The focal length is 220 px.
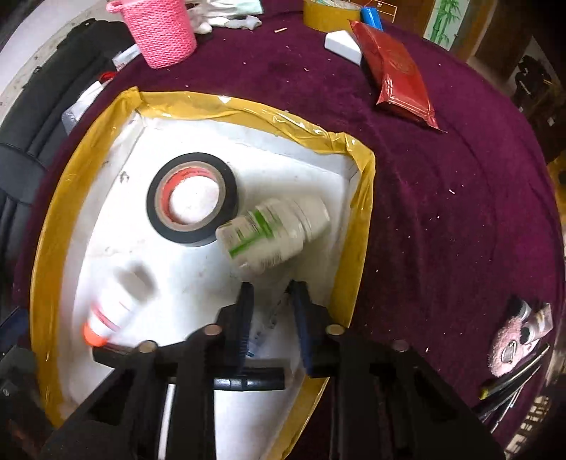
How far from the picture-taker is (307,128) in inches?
4.48

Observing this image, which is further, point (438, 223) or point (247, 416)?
point (438, 223)

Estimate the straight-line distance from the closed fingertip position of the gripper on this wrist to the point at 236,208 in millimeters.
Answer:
57

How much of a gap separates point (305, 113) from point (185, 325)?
0.618 ft

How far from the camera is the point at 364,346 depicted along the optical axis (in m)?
0.067

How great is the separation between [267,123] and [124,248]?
0.437ft

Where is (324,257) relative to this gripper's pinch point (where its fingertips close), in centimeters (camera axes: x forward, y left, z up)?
(0.1, -3.0, 2.1)

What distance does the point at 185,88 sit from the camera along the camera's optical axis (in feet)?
0.618

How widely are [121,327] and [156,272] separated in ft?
0.169

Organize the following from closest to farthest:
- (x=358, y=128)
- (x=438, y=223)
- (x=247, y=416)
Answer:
(x=247, y=416), (x=438, y=223), (x=358, y=128)

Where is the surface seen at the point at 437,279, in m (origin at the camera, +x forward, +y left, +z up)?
(0.127, -0.124, -0.035)

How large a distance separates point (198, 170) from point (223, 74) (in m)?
0.142

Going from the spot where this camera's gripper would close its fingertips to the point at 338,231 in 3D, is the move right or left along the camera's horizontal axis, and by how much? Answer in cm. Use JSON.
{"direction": "right", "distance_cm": 4.0}

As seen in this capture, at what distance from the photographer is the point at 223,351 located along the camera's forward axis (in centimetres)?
7.1

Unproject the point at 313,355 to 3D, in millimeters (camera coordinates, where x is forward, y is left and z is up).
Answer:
(69, -15, -44)

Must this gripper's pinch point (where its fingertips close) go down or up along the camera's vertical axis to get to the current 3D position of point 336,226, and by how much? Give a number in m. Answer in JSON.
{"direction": "up", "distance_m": 0.040}

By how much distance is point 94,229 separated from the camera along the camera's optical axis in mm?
135

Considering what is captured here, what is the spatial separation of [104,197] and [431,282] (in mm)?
263

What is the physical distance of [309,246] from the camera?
0.132 m

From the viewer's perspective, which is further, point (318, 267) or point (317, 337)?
point (318, 267)

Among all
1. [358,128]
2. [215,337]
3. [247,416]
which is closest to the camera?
[215,337]

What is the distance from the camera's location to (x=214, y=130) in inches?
5.55

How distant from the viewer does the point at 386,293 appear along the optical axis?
12.8 centimetres

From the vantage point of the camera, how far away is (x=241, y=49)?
206mm

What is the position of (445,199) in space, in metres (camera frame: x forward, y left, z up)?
(0.143, -0.149, 0.029)

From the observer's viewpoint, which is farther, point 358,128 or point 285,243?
point 358,128

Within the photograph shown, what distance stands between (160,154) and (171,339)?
0.138m
